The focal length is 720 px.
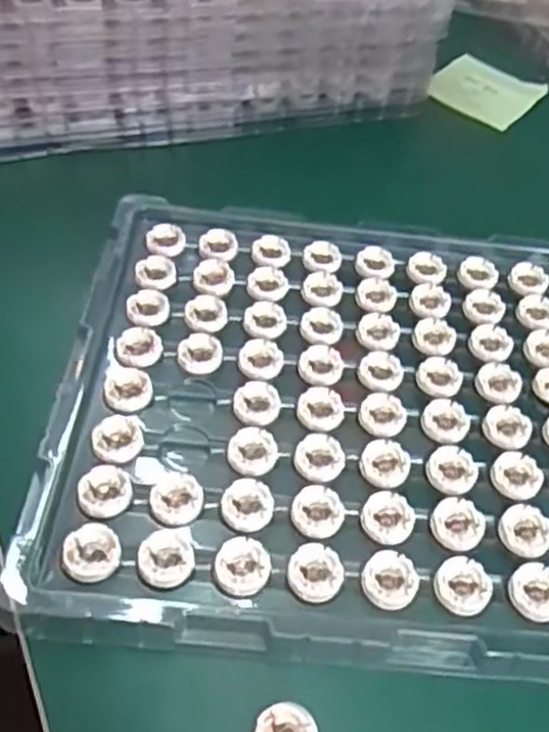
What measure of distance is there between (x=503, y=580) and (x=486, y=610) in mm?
17

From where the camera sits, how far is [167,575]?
11.91 inches

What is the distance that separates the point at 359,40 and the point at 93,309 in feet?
0.939

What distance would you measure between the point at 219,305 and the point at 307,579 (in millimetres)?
160

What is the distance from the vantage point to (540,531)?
32.9 cm

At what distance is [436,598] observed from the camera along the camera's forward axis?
30.6 centimetres

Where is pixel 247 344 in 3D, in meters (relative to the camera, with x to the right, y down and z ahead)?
(-0.014, -0.012, 0.381)

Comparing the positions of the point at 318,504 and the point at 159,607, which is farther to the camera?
the point at 318,504

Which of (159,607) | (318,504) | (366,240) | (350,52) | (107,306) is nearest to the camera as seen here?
(159,607)

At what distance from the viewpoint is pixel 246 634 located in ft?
0.959

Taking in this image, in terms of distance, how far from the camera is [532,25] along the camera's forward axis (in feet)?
2.054

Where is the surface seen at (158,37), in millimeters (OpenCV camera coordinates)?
(-75, -213, 459)

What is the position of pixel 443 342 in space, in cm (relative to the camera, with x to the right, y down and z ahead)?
(9.3, -1.3, 39.8)

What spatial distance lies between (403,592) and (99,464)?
144mm

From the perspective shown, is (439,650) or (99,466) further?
(99,466)

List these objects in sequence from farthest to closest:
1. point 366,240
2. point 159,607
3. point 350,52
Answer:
point 350,52 > point 366,240 > point 159,607

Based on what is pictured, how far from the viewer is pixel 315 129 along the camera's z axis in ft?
1.790

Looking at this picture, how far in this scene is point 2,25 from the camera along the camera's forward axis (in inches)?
16.68

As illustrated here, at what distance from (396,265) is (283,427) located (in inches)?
5.61

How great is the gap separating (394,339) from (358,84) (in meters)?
0.241

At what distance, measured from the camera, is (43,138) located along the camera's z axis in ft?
1.585

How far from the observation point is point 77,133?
0.489 metres
